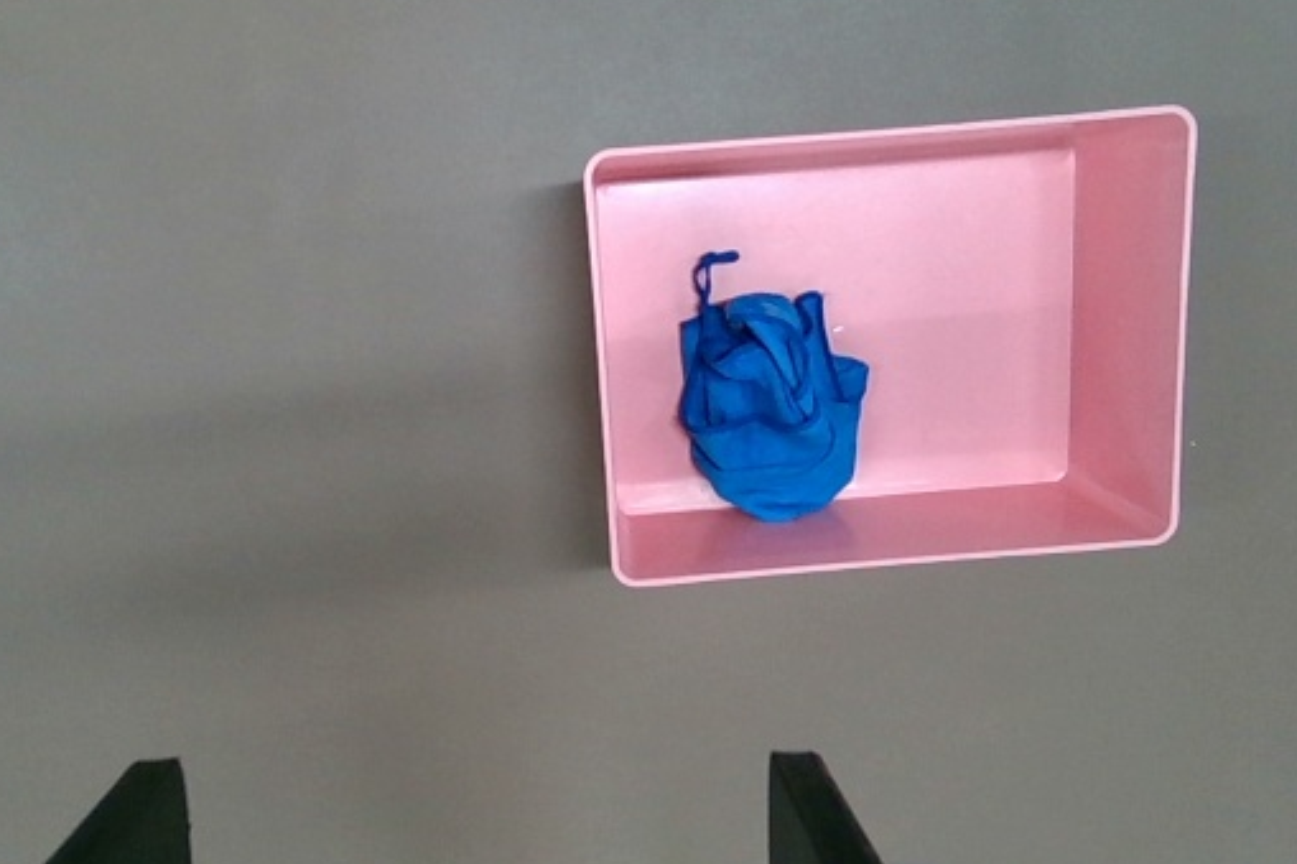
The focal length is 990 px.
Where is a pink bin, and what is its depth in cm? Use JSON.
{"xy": [1000, 263], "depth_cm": 61.6}
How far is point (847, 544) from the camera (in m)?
0.587
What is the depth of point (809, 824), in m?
0.126
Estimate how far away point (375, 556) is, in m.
0.656
